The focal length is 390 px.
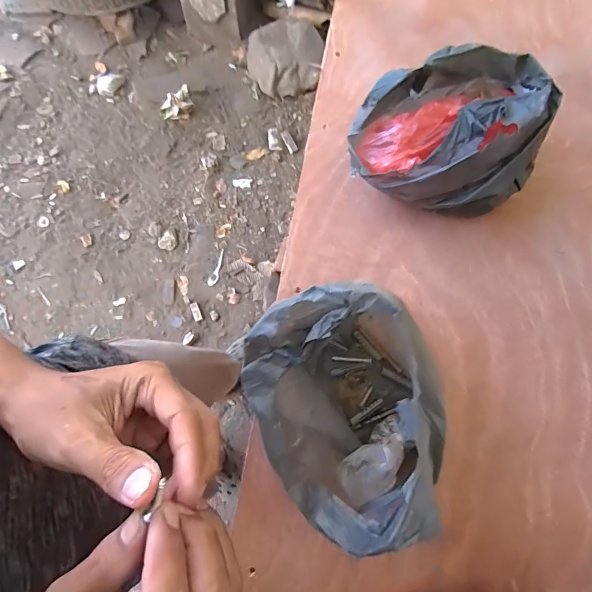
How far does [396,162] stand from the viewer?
39.4cm

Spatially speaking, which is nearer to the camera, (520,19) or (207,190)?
(520,19)

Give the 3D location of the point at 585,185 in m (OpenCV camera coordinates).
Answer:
(0.346, -0.132, 0.470)

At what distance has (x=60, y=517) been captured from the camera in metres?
0.30

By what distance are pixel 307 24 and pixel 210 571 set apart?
218.3cm

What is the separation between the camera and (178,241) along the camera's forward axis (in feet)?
5.44

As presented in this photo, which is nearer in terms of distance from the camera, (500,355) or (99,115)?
(500,355)

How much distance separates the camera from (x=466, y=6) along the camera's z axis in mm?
550

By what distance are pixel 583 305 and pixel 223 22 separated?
2.20 m

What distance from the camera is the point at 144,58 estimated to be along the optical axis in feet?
6.68

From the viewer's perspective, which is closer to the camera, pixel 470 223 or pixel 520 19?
pixel 470 223

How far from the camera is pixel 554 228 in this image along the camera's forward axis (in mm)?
451

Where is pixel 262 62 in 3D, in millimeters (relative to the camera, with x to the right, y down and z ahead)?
(-152, -1069, 1792)

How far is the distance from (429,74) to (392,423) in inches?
13.13

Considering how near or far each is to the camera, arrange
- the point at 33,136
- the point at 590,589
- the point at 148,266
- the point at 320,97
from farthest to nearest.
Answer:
the point at 33,136 > the point at 148,266 > the point at 320,97 > the point at 590,589

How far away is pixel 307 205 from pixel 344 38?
0.882 ft

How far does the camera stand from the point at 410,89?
37.8 cm

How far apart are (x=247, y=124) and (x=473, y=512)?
1.86 meters

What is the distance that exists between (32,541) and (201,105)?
199.6cm

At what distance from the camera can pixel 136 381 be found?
0.780ft

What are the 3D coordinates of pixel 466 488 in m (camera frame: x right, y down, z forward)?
(0.168, 0.190, 0.387)

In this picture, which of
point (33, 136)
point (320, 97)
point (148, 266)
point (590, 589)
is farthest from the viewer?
point (33, 136)

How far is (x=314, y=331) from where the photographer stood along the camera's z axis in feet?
0.85
